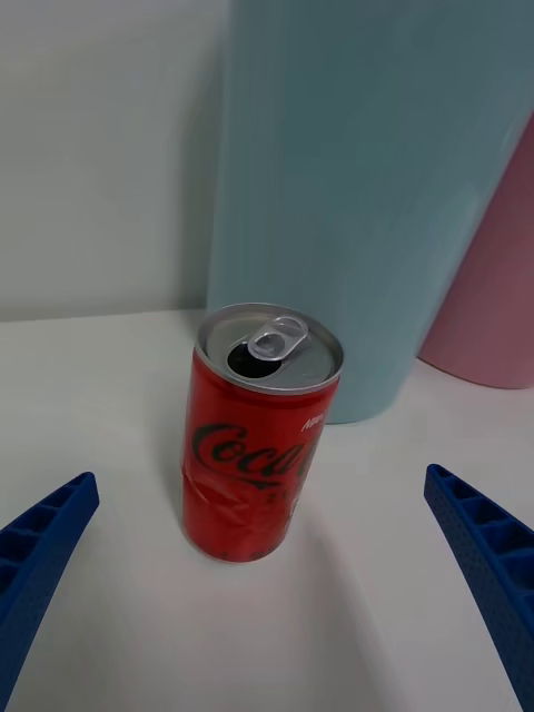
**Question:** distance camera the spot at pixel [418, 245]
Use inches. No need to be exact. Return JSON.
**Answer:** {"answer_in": 8}

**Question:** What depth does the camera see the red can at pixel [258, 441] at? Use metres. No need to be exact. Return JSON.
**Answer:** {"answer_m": 0.14}

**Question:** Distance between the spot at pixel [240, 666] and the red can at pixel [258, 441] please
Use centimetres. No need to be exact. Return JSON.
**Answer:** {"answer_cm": 8}

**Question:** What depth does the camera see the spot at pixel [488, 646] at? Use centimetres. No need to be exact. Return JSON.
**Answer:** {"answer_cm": 17}

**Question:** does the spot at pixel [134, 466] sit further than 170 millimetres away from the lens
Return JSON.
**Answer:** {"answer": true}

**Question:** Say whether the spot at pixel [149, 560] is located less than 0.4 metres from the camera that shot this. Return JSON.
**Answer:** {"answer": true}

